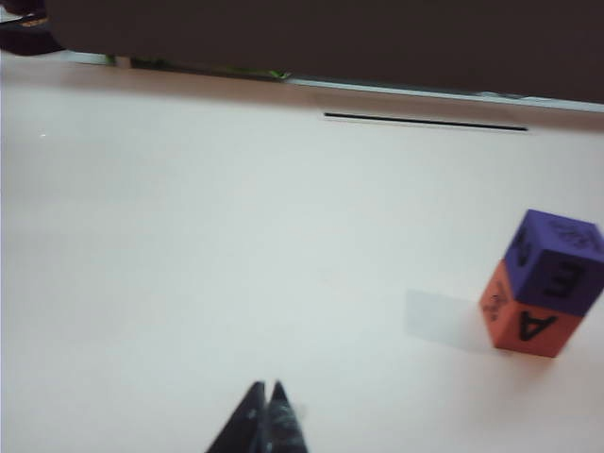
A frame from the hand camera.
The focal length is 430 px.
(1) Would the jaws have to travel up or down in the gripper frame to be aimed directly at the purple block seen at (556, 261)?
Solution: Shift down.
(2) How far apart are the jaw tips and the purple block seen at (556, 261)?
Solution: Estimated at 26.1 centimeters.
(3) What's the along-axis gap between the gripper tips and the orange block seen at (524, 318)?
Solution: Approximately 18.5 centimeters.
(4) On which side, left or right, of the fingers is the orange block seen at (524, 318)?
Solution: Right, judging by the image.
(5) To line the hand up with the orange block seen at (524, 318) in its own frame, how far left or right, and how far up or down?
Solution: You'd move 16.7 centimeters to the right and 13.5 centimeters down.
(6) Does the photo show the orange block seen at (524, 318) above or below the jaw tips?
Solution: In the photo, the orange block seen at (524, 318) is above the jaw tips.
